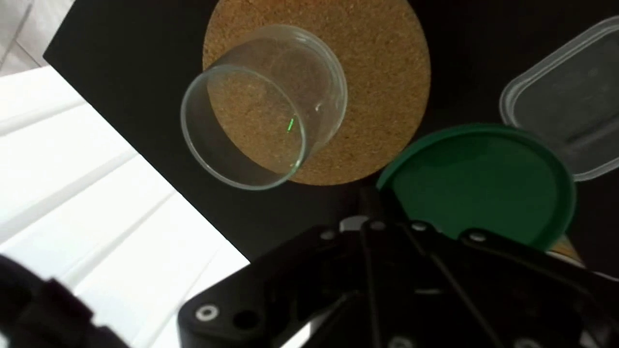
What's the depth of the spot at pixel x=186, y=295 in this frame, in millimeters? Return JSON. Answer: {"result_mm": 833}
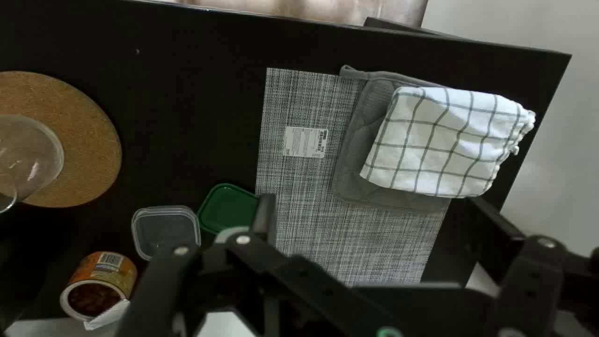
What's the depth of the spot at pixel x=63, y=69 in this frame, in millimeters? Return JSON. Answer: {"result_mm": 399}
